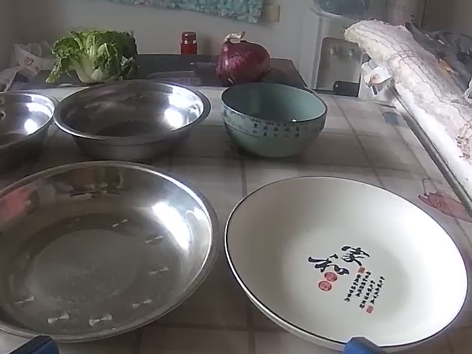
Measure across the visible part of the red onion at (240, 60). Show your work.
Physical size ~ 9.2 cm
Endpoints: (217, 60), (270, 60)
Apparent size = 270 - 217 = 53 px
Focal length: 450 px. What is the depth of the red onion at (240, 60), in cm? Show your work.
Distance = focal length * physical size / apparent size = 450 * 9.2 / 53 = 78.1 cm
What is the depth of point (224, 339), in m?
0.284
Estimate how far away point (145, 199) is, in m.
0.377
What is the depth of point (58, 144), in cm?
48.4
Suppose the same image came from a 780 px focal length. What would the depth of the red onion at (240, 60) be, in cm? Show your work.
Distance = focal length * physical size / apparent size = 780 * 9.2 / 53 = 135.4 cm
